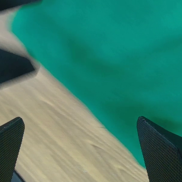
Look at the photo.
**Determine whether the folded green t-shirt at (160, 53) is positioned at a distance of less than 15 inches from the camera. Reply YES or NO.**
YES.

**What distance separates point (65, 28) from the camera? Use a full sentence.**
The range from the camera to point (65, 28) is 9.7 inches.

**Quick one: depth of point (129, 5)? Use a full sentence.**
The z-distance from the camera to point (129, 5) is 7.8 inches.

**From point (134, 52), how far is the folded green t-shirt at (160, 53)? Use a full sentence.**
Point (134, 52) and the folded green t-shirt at (160, 53) sit about 1.0 inches from each other.

